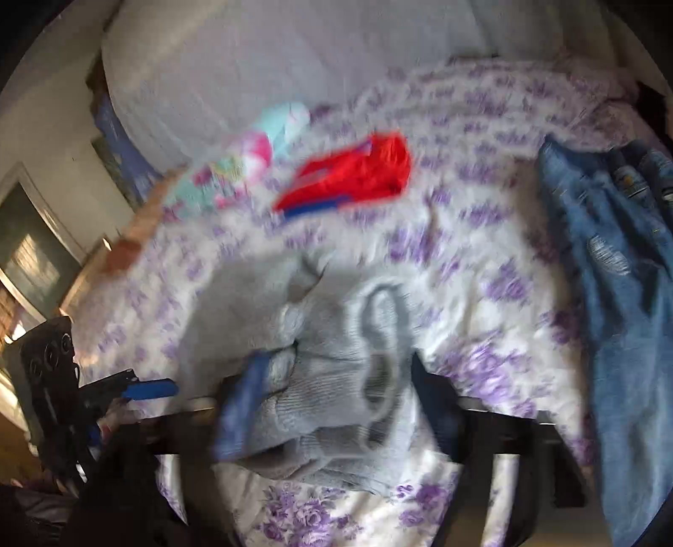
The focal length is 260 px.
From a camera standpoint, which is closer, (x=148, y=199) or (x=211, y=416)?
(x=211, y=416)

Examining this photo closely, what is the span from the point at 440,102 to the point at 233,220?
512 millimetres

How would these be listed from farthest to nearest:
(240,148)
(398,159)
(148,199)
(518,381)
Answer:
(148,199), (240,148), (398,159), (518,381)

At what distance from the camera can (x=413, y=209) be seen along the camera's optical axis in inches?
11.70

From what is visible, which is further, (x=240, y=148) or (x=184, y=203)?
(x=184, y=203)

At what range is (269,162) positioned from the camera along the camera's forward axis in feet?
2.058

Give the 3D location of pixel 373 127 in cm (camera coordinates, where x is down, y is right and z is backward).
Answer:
(-33.7, 8.4, -52.8)

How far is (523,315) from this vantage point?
0.533 ft

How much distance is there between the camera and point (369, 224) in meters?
0.306

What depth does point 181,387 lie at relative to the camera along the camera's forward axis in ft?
0.789

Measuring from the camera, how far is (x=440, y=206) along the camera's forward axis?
283 millimetres

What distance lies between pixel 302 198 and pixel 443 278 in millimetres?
246

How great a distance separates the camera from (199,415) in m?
0.067

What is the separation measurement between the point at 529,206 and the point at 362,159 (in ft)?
0.751

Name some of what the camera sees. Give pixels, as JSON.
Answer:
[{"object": "grey pants", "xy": [336, 379]}, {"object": "grey pillow", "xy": [272, 62]}]

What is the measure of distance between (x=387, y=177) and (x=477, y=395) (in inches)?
11.18

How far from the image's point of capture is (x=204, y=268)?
0.416 m

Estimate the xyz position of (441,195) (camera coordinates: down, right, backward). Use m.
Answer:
(-0.097, 0.130, -0.294)
